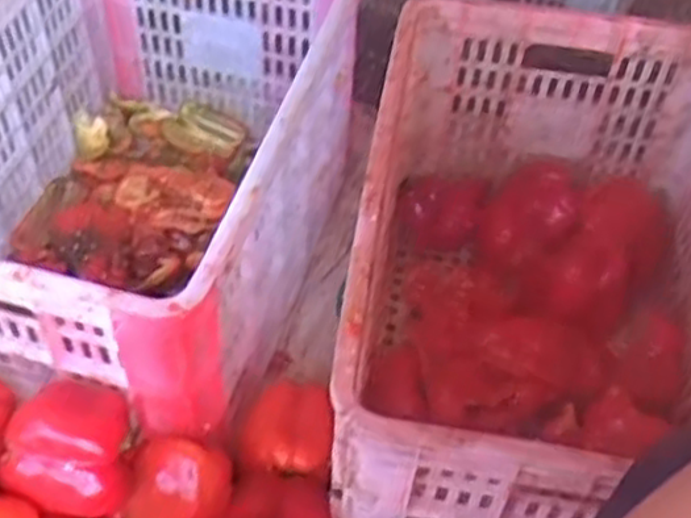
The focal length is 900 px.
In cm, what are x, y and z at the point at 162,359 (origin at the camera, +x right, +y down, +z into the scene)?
(-13.9, 7.6, 68.6)

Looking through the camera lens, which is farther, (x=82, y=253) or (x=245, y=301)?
(x=82, y=253)

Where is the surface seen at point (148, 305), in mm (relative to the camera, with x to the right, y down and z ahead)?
(-139, 32, 632)

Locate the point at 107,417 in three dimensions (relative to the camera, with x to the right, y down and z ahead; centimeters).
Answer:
(-18.9, 12.5, 71.7)

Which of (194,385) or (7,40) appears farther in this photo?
(7,40)

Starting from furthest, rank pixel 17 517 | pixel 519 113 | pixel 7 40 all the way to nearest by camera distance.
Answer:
pixel 519 113 > pixel 7 40 > pixel 17 517

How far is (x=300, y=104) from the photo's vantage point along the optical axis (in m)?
0.806

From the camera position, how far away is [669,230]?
1.098 m

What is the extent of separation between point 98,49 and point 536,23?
1.737 feet

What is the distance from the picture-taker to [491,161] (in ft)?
3.495

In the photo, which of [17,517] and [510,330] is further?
[510,330]

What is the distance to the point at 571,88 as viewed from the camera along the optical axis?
96.6 centimetres

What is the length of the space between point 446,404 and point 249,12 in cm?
49.2

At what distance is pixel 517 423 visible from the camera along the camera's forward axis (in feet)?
2.814

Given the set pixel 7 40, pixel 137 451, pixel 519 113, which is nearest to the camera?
pixel 137 451

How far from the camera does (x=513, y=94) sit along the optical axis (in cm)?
98.2

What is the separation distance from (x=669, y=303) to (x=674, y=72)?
0.251 meters

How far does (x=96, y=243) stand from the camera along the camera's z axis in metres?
0.957

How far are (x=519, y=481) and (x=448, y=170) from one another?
1.734 feet

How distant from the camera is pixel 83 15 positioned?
41.18 inches

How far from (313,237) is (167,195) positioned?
17.4 centimetres

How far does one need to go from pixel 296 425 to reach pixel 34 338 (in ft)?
0.812

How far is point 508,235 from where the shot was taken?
105.2cm
